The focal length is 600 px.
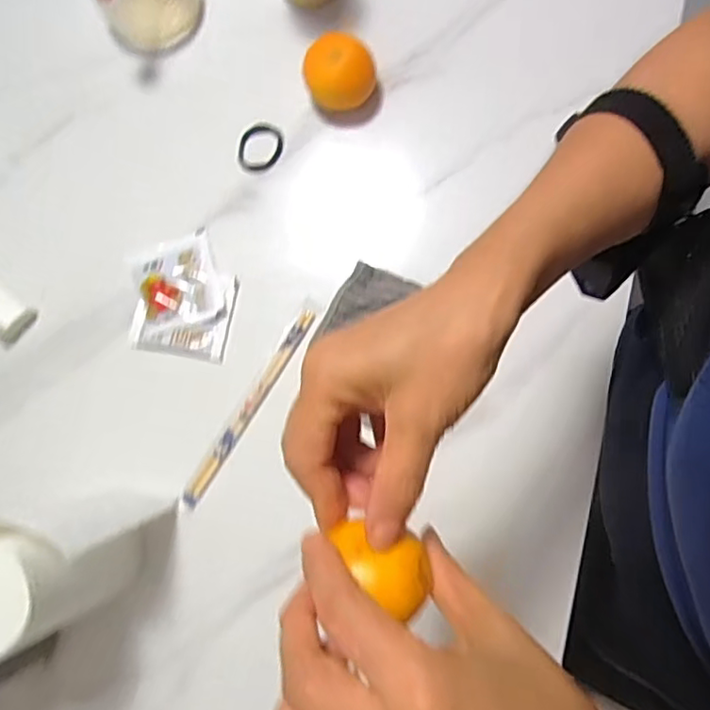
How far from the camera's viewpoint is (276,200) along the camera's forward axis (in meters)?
0.591

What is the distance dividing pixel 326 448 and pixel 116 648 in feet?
1.402

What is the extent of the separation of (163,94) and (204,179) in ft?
0.368

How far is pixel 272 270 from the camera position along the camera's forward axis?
0.584 meters

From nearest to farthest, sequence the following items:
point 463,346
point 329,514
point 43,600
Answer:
point 463,346
point 329,514
point 43,600

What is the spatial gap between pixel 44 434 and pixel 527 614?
0.458 metres

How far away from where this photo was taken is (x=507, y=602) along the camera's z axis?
0.532m

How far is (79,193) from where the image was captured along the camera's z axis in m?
0.600

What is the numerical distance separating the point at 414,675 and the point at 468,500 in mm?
362

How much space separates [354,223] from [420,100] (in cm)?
14.2

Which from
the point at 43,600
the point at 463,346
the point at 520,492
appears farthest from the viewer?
the point at 520,492

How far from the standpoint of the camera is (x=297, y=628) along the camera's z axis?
24.4 centimetres

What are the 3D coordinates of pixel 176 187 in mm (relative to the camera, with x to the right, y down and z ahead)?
(-172, -166, 600)

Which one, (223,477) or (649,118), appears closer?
(649,118)

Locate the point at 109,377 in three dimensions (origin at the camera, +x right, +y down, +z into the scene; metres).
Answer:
(-0.224, 0.019, 0.590)

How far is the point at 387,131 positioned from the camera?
0.583 m

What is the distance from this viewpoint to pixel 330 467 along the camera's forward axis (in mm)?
255

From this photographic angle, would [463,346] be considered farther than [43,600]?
No

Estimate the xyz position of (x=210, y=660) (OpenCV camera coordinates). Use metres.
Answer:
(-0.119, 0.258, 0.555)

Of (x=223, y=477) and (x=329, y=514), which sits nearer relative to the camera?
(x=329, y=514)

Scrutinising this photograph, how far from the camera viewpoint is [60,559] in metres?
0.436

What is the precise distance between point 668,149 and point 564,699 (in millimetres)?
238

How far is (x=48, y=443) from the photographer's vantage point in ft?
1.922
